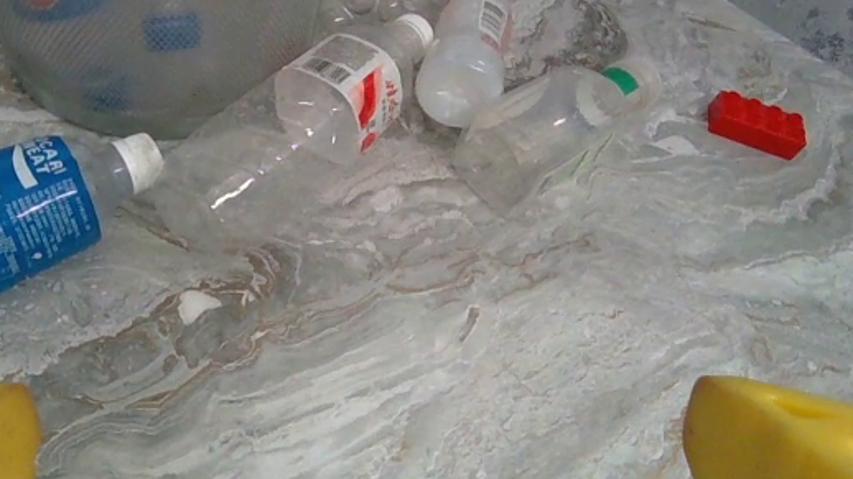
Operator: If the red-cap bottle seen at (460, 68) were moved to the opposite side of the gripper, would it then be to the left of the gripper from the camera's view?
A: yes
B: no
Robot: A
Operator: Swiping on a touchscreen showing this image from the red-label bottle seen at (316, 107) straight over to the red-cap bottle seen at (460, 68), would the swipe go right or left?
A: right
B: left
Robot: A
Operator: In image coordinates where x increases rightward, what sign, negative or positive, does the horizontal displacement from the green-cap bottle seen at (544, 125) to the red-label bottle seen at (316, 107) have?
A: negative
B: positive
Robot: A
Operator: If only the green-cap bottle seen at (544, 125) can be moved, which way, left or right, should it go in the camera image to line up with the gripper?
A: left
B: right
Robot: A
